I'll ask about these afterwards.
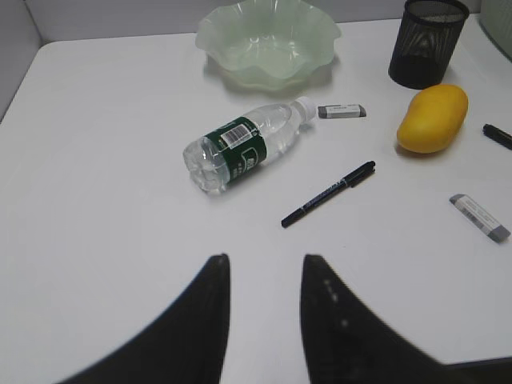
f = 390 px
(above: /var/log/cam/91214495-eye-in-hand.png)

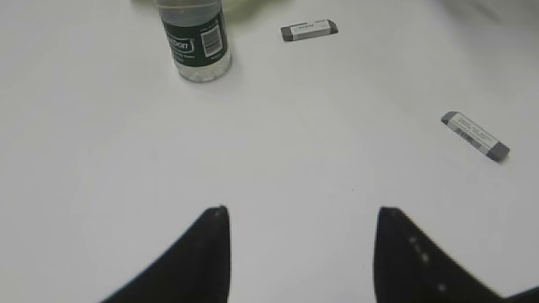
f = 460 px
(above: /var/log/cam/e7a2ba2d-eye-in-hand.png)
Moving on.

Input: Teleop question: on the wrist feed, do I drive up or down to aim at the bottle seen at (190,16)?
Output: up
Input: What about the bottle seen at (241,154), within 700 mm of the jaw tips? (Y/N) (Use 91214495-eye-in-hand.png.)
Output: Y
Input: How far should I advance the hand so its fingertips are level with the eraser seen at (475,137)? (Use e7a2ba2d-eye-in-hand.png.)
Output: about 293 mm
